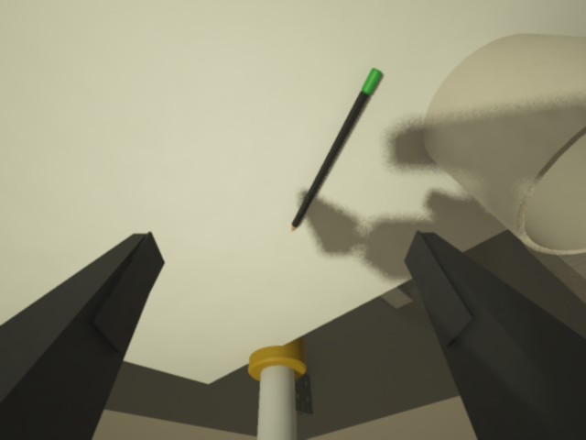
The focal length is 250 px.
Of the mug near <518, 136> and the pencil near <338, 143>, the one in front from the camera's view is the mug.
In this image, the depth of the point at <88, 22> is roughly 0.137 metres.
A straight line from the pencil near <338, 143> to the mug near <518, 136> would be 0.097 metres long.
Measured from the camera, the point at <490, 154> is 0.122 metres away.
